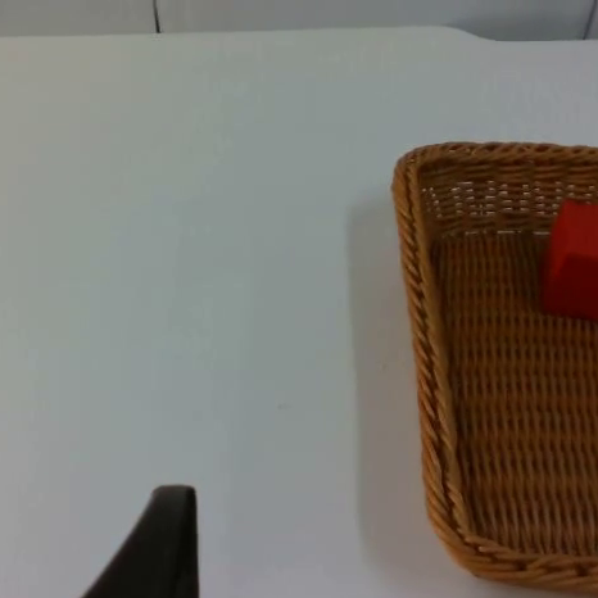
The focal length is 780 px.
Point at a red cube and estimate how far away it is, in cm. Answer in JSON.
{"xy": [581, 285], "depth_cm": 46.1}
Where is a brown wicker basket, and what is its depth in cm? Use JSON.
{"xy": [522, 384], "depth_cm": 45.5}
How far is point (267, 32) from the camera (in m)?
0.741
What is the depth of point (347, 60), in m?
0.706
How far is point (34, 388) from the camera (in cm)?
48.4
